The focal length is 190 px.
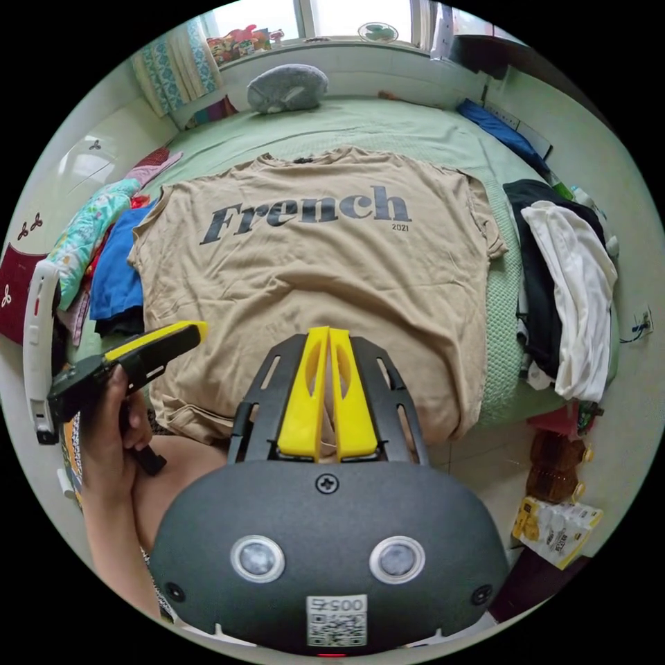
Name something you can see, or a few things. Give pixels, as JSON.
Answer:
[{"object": "green textured bedspread", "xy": [388, 125]}]

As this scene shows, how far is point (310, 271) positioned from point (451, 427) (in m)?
0.265

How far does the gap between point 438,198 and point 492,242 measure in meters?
0.118

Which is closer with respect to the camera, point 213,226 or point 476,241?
point 476,241

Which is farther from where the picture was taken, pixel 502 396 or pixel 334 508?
pixel 502 396

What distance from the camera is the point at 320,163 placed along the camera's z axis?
0.302 m

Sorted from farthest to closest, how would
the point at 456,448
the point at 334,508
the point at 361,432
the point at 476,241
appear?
the point at 456,448 > the point at 476,241 > the point at 361,432 > the point at 334,508

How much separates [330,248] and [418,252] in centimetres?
12.2

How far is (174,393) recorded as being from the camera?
23.1 centimetres

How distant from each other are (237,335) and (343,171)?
0.350 meters

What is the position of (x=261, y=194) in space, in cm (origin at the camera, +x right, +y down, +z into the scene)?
(-13.8, -26.6, 29.3)

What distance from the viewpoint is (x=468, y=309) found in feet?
0.678

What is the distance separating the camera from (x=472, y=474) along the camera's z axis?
536 millimetres

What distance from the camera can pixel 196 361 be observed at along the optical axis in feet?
0.749

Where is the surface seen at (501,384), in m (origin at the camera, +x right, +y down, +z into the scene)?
(0.216, 0.064, 0.191)

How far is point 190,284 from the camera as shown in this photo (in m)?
0.258

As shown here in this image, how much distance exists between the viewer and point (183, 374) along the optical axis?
23.0 centimetres

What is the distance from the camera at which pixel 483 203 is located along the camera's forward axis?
23.7 cm
